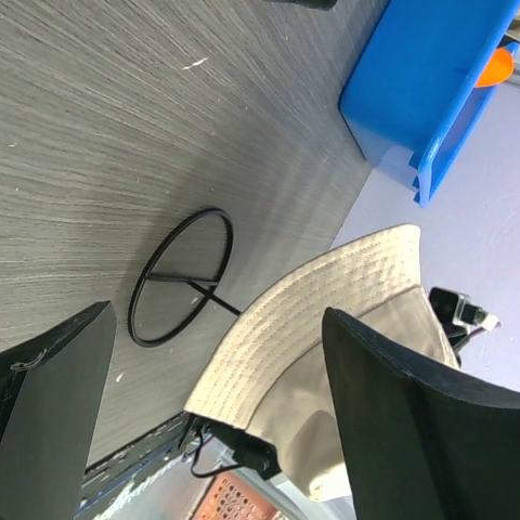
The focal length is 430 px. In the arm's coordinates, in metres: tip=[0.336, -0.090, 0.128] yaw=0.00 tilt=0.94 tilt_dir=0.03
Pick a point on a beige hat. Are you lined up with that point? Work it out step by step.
Beige hat: at (262, 385)
Where the gripper would land, going straight down: (10, 182)
Error right in the image ≈ 0.050 m
Error up in the image ≈ -0.147 m
Image right, in the arm's axes = (cos(yaw), sin(yaw)) = (cos(0.00), sin(0.00)) = (1.000, 0.000)
Image up, in the arm's axes = (-sin(yaw), cos(yaw)) = (0.000, 1.000)
Move = error right * image right + error up * image up = 0.050 * (1.000, 0.000) + (-0.147) * (0.000, 1.000) = (0.050, -0.147) m
New position = tip + move = (0.336, -0.090) + (0.050, -0.147) = (0.386, -0.237) m
Distance to move = sqrt(0.050^2 + (-0.147)^2) = 0.155 m
Lined up (within 0.02 m)? 0.155 >= 0.02, so no
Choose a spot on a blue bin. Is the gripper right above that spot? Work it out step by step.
Blue bin: at (412, 105)
Where the gripper would land, going straight down: (10, 182)
Error right in the image ≈ 0.381 m
Error up in the image ≈ -0.098 m (measured in the arm's xy plane; from this camera angle, the point appears above the landing spot)
Image right, in the arm's axes = (cos(yaw), sin(yaw)) = (cos(0.00), sin(0.00)) = (1.000, 0.000)
Image up, in the arm's axes = (-sin(yaw), cos(yaw)) = (0.000, 1.000)
Move = error right * image right + error up * image up = 0.381 * (1.000, 0.000) + (-0.098) * (0.000, 1.000) = (0.381, -0.098) m
New position = tip + move = (0.336, -0.090) + (0.381, -0.098) = (0.717, -0.188) m
Distance to move = sqrt(0.381^2 + (-0.098)^2) = 0.393 m
Lined up (within 0.02 m)? 0.393 >= 0.02, so no
